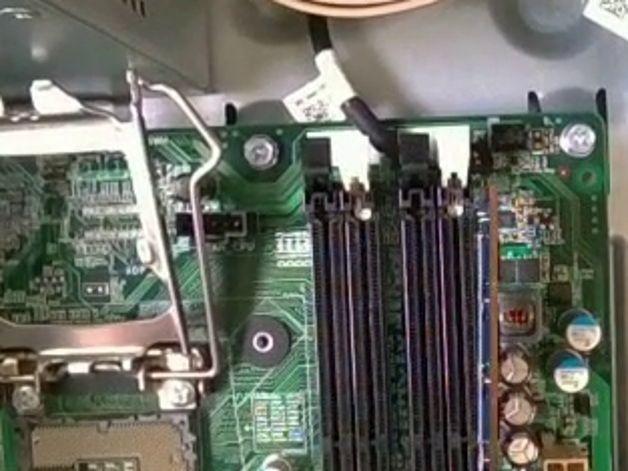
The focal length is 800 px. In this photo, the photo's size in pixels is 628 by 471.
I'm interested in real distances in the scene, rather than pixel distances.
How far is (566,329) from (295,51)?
0.298 feet

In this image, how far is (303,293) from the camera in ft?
0.603

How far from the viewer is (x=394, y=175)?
0.558 feet

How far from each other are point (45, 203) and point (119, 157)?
2.0cm

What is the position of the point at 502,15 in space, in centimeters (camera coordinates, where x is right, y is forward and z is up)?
(4.5, 18.6, 5.3)

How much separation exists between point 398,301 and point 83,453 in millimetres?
82

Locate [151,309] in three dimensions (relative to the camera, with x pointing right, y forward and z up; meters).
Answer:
(-0.037, 0.188, -0.017)

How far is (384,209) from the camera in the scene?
175mm

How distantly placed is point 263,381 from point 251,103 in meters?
0.066

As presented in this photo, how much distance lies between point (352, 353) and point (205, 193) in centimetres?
4.9

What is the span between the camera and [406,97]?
7.44 inches

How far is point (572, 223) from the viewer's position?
0.574 feet

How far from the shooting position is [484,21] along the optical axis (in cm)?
18.7

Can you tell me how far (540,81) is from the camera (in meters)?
0.185

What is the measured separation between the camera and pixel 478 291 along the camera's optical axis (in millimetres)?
172

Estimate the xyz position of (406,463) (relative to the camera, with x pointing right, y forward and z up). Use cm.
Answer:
(2.1, 17.6, -5.2)

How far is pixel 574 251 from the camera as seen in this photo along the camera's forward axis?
17.5 centimetres

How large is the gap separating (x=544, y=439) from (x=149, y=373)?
3.56 inches
